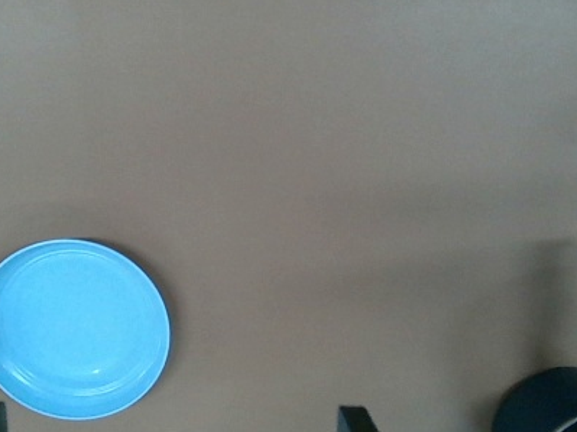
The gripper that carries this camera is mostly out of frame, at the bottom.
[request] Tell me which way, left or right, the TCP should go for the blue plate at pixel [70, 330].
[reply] Left
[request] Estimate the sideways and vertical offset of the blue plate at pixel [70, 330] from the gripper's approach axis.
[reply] Left 13.6 cm, down 10.8 cm
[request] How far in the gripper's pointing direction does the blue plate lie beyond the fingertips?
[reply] 41.2 cm
